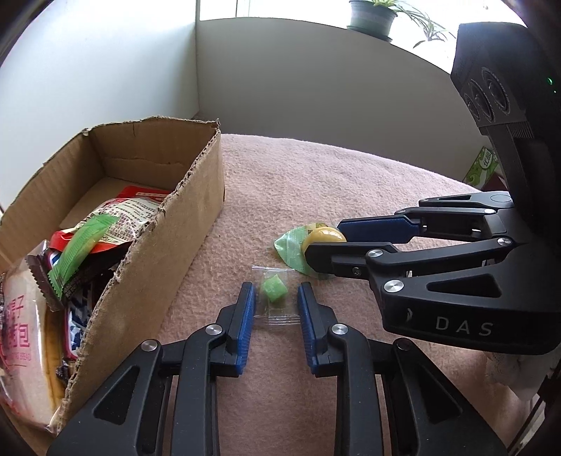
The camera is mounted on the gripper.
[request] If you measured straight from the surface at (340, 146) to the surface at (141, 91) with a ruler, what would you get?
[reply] 615 mm
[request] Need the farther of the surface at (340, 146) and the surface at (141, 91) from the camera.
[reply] the surface at (340, 146)
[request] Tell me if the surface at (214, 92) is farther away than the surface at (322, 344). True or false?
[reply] true
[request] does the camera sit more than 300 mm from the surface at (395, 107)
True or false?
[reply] true
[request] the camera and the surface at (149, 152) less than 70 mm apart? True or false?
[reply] false
